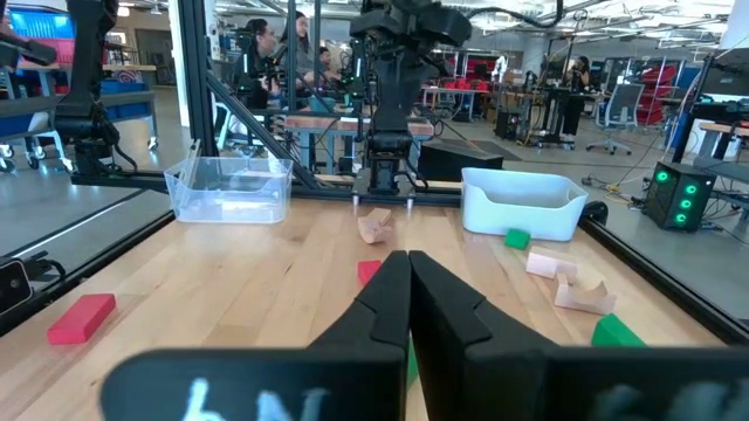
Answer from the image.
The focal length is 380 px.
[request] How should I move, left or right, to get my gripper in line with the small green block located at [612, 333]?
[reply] right
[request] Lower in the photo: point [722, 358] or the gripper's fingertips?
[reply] point [722, 358]
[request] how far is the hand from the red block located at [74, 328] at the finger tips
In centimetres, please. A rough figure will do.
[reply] 39 cm
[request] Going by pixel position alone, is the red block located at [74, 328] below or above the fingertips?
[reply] below
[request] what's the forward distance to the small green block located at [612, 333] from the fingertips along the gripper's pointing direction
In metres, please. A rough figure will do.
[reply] 0.21 m
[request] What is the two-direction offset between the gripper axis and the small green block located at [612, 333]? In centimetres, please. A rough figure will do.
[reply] right 23 cm, then down 19 cm
